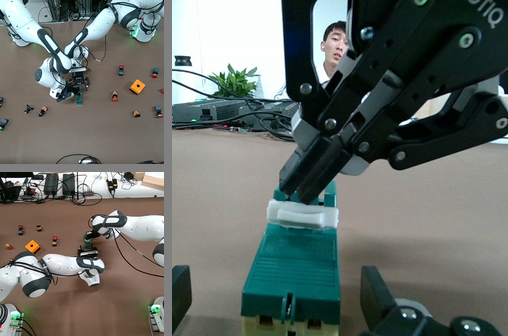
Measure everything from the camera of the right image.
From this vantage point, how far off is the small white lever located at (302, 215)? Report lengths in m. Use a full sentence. From the viewpoint of this photo, the small white lever located at (302, 215) is 0.165 m away.
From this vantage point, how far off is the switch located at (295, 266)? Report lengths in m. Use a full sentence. From the viewpoint of this photo, the switch located at (295, 266) is 0.143 m away.
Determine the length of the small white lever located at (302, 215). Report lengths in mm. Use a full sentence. End to end, the small white lever located at (302, 215) spans about 42 mm.
